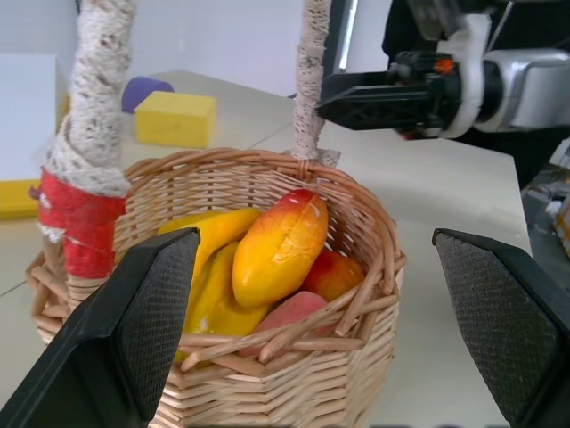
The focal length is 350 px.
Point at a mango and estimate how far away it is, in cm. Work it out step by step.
Location: (280, 247)
Opposite edges: (248, 232), (310, 268)
Apparent size = √((310 - 248)² + (268 - 232)²) = 72 px
Actual size ≈ 4.5 cm
Depth = focal length × actual size / apparent size = 350 × 4.5 / 72 = 21.9 cm
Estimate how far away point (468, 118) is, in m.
0.238
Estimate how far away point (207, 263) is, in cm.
23.4
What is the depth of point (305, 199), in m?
0.246
